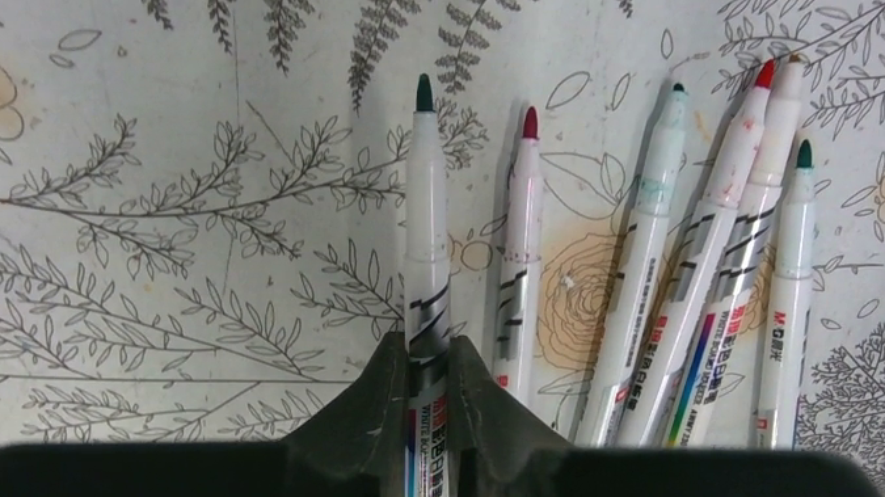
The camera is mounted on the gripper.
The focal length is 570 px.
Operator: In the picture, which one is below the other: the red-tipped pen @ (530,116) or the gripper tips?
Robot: the gripper tips
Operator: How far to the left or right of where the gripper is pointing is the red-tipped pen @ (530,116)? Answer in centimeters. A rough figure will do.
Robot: 2 centimeters right
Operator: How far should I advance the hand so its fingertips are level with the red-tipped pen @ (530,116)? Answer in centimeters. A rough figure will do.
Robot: 3 centimeters
